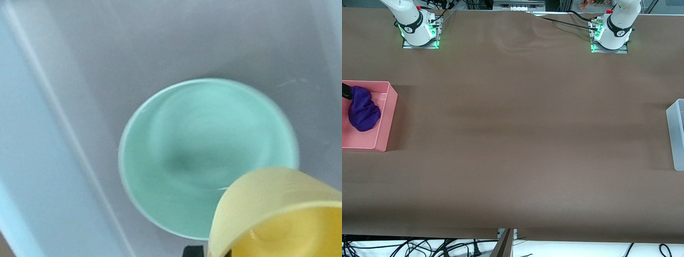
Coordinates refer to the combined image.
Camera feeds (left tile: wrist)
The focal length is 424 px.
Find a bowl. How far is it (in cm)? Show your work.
Location: (197, 156)
Edge pixels: (133, 204), (268, 97)
Span in the image = √((268 - 133)² + (204 - 97)²) = 172 px
Actual span ≈ 13.2 cm
Depth = focal length × actual span / span in the image = 424 × 13.2 / 172 = 32.5 cm
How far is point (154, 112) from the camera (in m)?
0.327
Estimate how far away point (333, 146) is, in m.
0.344
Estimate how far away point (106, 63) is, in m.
0.315
